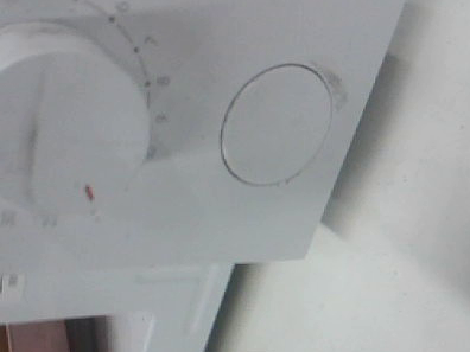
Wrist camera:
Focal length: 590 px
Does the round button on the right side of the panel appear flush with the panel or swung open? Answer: Flush with the panel
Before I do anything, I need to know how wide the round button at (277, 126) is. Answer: Something like 0.03 m.
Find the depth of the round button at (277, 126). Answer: 0.16 m.
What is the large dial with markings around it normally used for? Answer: Adjusting a setting on the appliance
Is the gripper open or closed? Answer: The gripper is not visible in this photo, so its state cannot be determined.
